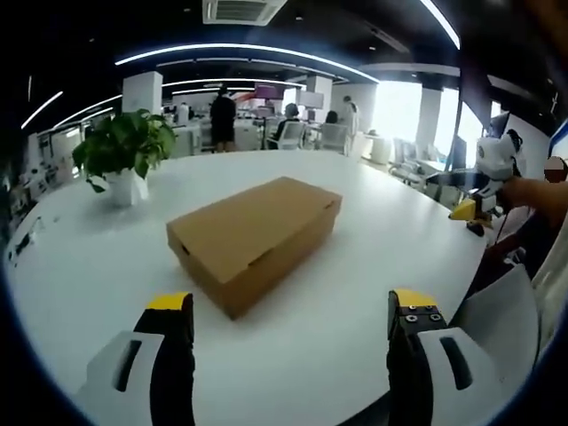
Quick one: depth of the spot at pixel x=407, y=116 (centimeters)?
391.7
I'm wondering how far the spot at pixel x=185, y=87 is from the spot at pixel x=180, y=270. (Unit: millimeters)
7056
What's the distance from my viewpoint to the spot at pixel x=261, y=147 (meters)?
3.120
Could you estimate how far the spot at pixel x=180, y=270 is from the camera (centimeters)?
27.8
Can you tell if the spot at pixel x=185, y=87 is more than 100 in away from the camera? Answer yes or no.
yes
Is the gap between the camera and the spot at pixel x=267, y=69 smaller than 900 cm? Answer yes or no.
yes
